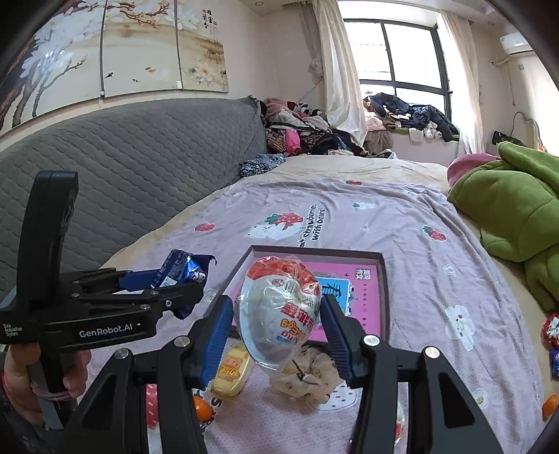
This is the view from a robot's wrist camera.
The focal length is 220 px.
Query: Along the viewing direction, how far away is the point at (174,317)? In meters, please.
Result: 0.370 meters
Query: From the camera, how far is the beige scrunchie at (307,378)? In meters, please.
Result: 0.201 meters
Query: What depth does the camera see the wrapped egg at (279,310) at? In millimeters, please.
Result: 105 millimeters
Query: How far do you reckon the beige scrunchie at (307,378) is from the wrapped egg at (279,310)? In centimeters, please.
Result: 15.2 centimeters
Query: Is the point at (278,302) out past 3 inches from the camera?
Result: yes
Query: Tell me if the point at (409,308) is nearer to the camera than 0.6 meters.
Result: yes
